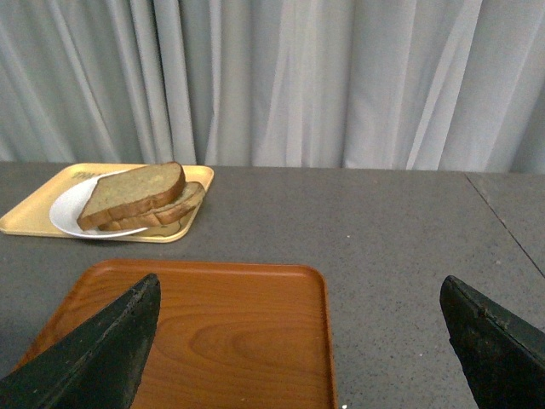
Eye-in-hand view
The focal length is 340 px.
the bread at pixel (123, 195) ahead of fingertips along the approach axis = 34.7 centimeters.
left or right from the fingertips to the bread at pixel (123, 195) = Left.
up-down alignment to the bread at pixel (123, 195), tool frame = Down: 15.4 centimeters.
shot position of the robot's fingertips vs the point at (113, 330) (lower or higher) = Higher.
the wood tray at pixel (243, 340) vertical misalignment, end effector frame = Down: 22.9 centimeters.
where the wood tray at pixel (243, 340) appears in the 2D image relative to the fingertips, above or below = Below.
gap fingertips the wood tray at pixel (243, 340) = 28.4 centimeters.
